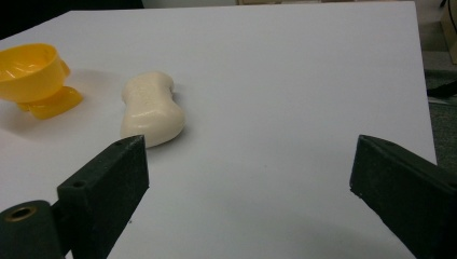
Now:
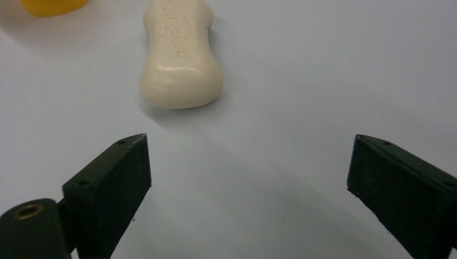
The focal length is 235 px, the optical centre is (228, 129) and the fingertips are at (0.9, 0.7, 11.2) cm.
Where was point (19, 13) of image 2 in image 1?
[30, 121]
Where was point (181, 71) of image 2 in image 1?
[149, 114]
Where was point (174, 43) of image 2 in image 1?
[142, 99]
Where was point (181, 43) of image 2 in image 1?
[148, 97]
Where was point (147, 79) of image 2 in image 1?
[125, 126]
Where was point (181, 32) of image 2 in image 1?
[147, 92]
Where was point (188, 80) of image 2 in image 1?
[155, 119]
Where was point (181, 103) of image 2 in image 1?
[153, 138]
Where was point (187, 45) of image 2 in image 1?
[152, 98]
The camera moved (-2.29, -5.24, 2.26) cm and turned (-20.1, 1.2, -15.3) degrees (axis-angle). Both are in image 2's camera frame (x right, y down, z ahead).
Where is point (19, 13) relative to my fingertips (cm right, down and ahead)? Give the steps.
In image 1: (30, 121)
Lens distortion: small
Corrected for the turn = (30, 121) rotated by (20.1, -1.2, 15.3) degrees = (18, -29)
Parallax in y = -29 - 13 = -42 px
Pixels from centre = -29 - 129 = -158 px
Depth = (focal length · move down - pixels from centre · move ahead) / parallax = (235 · (-5.24) - (-158) · 2.26) / (-42) = (-1231.4 - (-357.08)) / (-42) = -874.32 / (-42) = 20.8 cm
Right of the camera = (x - centre x) · depth / focal length = (19 - 228) · 20.8 / 235 = -18.5 cm
Down from the camera = (y - centre y) · depth / focal length = (13 - 129) · 20.8 / 235 = -10.3 cm
From the fingertips = (right, down, depth) - fingertips = (-18.5, -10.3, 20.8) - (0.9, 0.7, 11.2) = (-19.4, -11.0, 9.6) cm
Between the fingers? no
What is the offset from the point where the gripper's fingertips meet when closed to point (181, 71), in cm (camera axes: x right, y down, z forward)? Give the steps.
In image 1: (149, 114)
Lens distortion: small
Corrected for the turn = (149, 114) rotated by (20.1, -1.2, 15.3) degrees = (154, 2)
Parallax in y = 2 - 71 = -69 px
Pixels from centre = 2 - 129 = -127 px
Depth = (focal length · move down - pixels from centre · move ahead) / parallax = (235 · (-5.24) - (-127) · 2.26) / (-69) = (-1231.4 - (-287.02)) / (-69) = -944.38 / (-69) = 13.7 cm
Right of the camera = (x - centre x) · depth / focal length = (181 - 228) · 13.7 / 235 = -2.7 cm
Down from the camera = (y - centre y) · depth / focal length = (71 - 129) · 13.7 / 235 = -3.4 cm
From the fingertips = (right, down, depth) - fingertips = (-2.7, -3.4, 13.7) - (0.9, 0.7, 11.2) = (-3.6, -4.1, 2.5) cm
Between the fingers? no
